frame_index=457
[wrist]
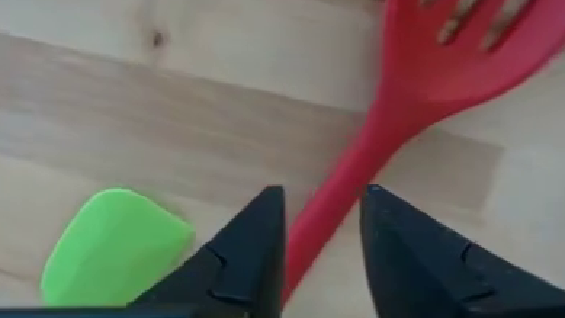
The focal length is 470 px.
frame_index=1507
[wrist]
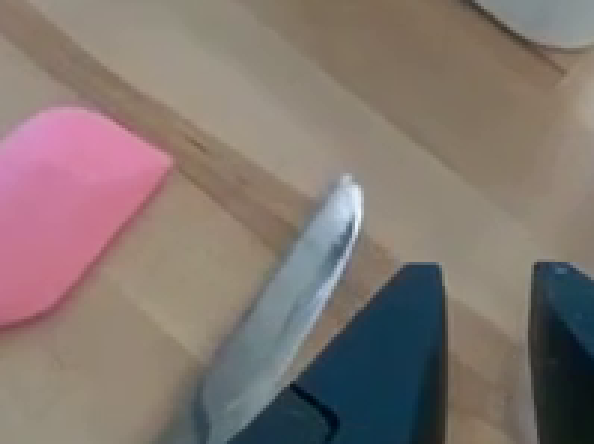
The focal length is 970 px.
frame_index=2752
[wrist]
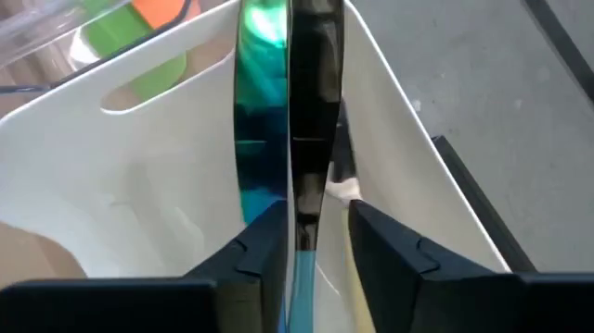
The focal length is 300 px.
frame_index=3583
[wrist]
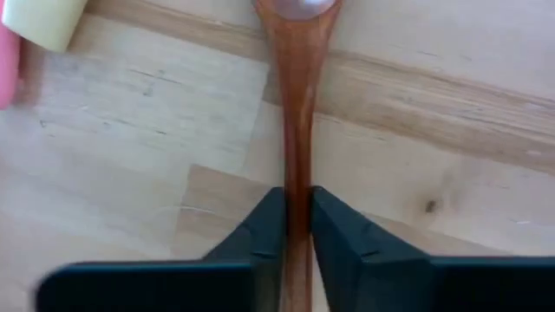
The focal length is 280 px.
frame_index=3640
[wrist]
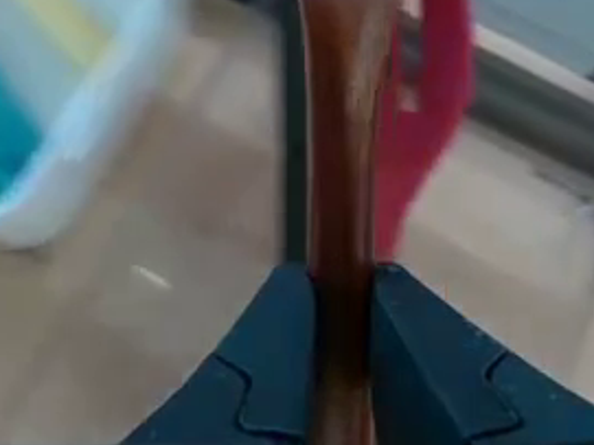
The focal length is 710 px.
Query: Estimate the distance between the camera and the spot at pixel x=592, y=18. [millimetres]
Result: approx. 292 millimeters
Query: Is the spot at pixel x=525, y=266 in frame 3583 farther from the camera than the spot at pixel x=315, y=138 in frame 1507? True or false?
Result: false
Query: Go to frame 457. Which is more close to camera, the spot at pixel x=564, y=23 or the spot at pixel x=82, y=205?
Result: the spot at pixel x=564, y=23
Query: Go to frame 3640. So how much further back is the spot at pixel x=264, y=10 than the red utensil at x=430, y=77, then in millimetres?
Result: approx. 87 millimeters
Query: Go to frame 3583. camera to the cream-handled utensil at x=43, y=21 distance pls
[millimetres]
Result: approx. 74 millimeters
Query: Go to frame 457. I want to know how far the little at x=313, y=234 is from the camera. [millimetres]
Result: approx. 171 millimeters
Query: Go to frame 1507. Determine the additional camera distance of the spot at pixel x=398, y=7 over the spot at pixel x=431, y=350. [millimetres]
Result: approx. 220 millimeters
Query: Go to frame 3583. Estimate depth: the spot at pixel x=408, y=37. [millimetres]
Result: approx. 76 millimeters
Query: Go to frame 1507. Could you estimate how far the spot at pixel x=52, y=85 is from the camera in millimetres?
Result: approx. 270 millimeters
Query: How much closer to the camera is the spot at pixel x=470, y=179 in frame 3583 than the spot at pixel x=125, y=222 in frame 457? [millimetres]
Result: 91 millimeters
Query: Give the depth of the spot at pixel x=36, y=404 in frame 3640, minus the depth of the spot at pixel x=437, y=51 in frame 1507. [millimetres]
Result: -45 millimeters
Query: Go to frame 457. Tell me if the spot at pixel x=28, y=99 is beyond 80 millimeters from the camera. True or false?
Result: true
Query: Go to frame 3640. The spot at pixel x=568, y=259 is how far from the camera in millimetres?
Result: approx. 282 millimeters
